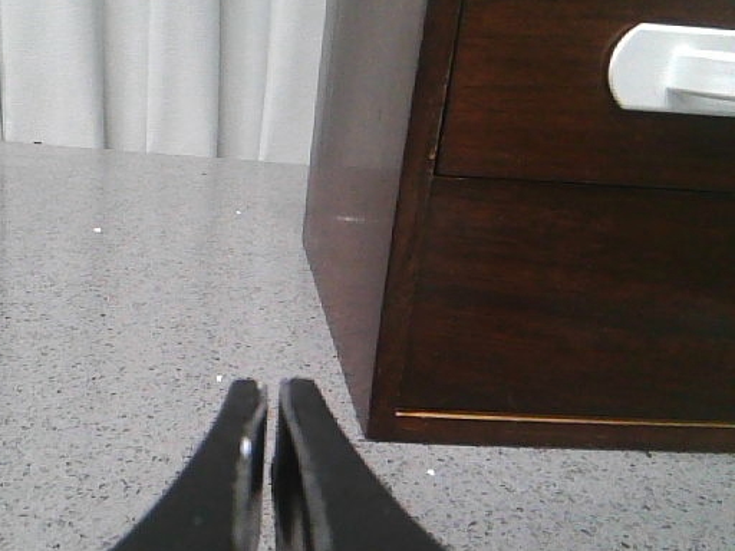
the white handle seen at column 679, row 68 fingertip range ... 21 centimeters.
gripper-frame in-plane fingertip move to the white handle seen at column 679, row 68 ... 14 centimeters to the right / 4 centimeters up.
